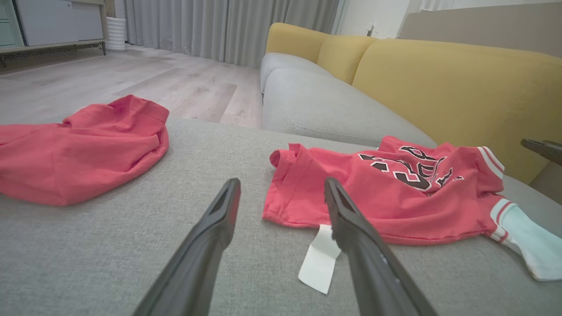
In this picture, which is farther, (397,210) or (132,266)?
(397,210)

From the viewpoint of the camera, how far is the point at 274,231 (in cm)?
19.8

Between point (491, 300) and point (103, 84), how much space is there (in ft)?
6.790

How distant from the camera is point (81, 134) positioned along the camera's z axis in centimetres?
20.1

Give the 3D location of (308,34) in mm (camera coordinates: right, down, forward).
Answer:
(316, -1535, 2438)

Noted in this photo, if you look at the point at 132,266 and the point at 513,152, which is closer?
the point at 132,266

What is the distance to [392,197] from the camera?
235mm

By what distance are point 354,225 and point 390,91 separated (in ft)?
3.996

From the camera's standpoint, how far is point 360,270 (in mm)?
68

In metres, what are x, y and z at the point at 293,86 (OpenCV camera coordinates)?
(0.052, -0.353, 0.921)

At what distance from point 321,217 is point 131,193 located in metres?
0.184

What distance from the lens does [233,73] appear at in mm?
2704

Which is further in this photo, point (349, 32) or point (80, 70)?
point (349, 32)

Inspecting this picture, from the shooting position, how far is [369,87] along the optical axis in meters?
1.302

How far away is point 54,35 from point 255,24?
2.335 meters

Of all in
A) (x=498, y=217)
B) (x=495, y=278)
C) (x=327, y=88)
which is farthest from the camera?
(x=327, y=88)

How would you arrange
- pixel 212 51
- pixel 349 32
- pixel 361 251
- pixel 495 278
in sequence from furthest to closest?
1. pixel 212 51
2. pixel 349 32
3. pixel 495 278
4. pixel 361 251

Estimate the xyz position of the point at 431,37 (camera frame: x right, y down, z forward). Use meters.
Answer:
(0.921, -0.799, 1.265)

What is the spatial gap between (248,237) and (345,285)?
0.290 feet

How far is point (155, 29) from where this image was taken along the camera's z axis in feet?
9.943

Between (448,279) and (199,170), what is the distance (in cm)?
27.5

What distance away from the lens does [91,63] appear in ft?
6.061

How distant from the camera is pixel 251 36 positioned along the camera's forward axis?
10.432 ft
